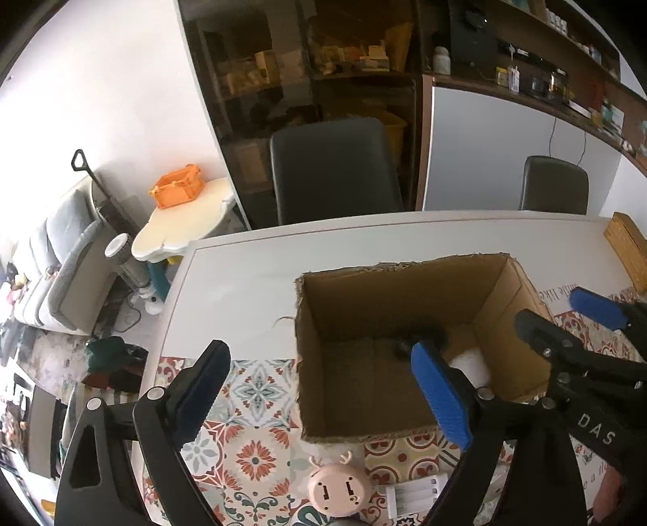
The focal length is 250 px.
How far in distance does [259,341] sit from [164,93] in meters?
1.431

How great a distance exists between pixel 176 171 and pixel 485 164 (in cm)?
161.6

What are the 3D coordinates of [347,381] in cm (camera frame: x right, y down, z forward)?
(3.3, 13.5, 29.6)

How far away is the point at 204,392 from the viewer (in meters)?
0.082

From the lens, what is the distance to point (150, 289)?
1.289 m

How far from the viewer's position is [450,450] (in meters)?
0.220

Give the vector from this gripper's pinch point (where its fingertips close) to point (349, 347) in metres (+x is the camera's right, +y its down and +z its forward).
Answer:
(0.038, 0.063, 0.194)

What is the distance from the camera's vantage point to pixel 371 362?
1.009ft

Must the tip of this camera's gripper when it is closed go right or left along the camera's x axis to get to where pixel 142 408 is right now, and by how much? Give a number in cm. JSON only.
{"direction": "left", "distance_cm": 6.1}

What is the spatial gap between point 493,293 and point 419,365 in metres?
0.217

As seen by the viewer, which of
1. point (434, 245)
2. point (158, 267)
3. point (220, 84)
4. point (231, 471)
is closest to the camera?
point (231, 471)

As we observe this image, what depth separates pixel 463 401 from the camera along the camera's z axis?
0.224 ft

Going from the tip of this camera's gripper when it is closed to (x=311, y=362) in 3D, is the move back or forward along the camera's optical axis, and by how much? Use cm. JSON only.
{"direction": "forward", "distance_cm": 9.6}

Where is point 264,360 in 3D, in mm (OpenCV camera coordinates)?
(-82, 124, 341)

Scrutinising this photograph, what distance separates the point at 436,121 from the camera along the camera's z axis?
0.704 meters

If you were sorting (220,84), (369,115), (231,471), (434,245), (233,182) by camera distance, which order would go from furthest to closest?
(233,182) → (369,115) → (220,84) → (434,245) → (231,471)

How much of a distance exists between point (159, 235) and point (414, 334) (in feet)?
4.054

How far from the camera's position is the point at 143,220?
1.514 m

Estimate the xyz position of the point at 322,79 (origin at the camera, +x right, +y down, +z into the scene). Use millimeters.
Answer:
(4, -740, 728)

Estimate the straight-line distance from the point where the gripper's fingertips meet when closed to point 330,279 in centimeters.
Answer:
10.4

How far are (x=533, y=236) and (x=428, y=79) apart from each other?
64.2 cm

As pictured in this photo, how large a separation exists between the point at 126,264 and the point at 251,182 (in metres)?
0.874

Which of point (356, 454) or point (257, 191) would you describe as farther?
point (257, 191)

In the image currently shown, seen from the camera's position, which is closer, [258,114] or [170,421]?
[170,421]

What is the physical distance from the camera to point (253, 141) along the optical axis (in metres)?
0.948

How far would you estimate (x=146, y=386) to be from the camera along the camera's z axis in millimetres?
321

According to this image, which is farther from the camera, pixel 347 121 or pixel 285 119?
pixel 285 119
